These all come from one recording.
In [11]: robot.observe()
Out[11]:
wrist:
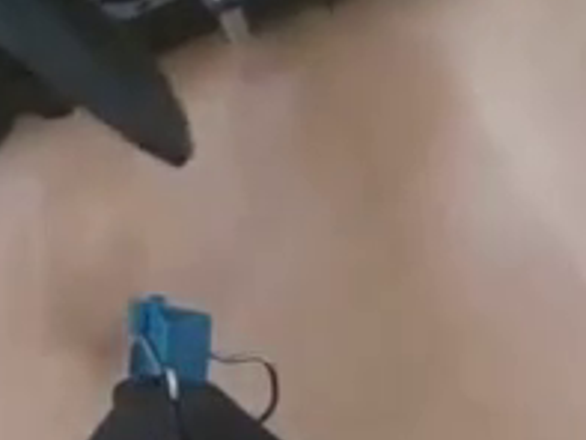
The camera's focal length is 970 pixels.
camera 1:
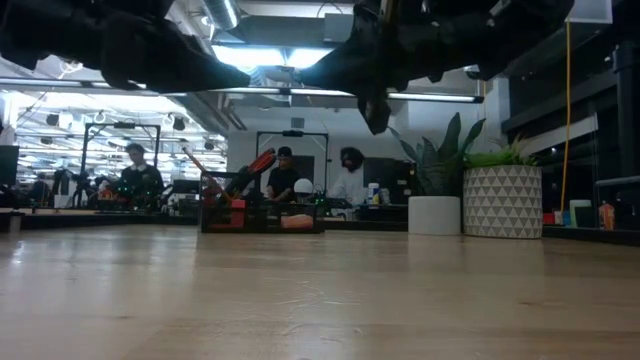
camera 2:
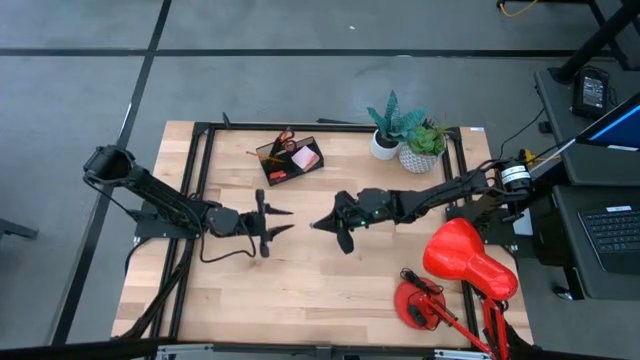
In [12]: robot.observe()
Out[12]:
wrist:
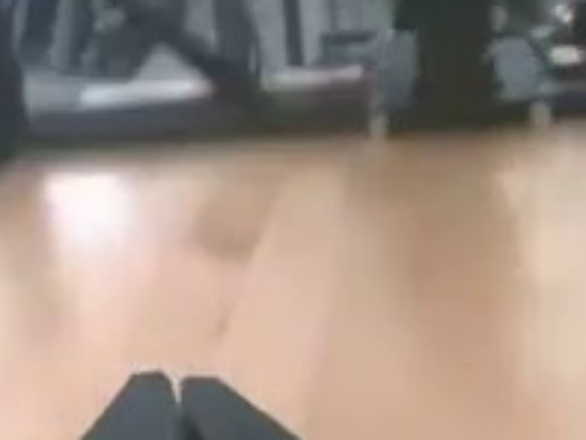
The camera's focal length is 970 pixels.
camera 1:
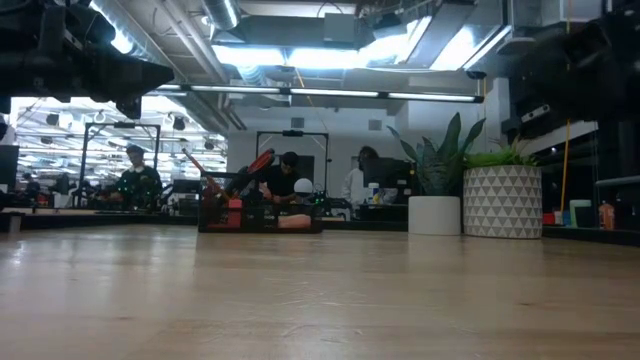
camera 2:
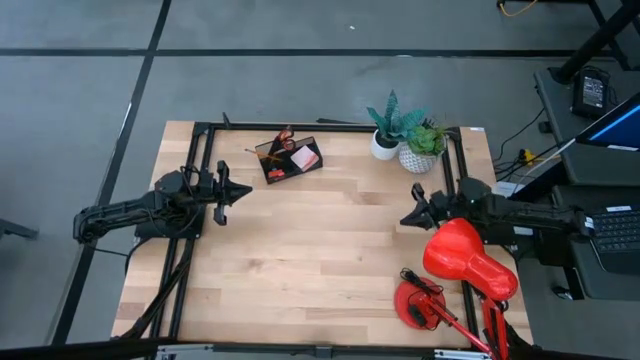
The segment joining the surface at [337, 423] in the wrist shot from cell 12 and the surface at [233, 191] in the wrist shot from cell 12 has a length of 28.4 cm.
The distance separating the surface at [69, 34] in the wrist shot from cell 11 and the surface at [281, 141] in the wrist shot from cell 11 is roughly 23.1 cm.
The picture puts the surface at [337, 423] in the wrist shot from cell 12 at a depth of 40.5 cm.
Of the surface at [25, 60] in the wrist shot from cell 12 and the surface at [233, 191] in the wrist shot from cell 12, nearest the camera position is the surface at [233, 191] in the wrist shot from cell 12.
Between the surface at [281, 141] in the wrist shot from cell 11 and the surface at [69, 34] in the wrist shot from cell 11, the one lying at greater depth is the surface at [281, 141] in the wrist shot from cell 11.
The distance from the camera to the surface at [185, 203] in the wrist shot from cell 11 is 41.3 cm.
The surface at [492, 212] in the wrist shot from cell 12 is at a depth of 59.0 cm.
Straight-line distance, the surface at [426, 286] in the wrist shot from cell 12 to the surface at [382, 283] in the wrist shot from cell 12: 2.2 cm.
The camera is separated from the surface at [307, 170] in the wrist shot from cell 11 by 40.2 cm.
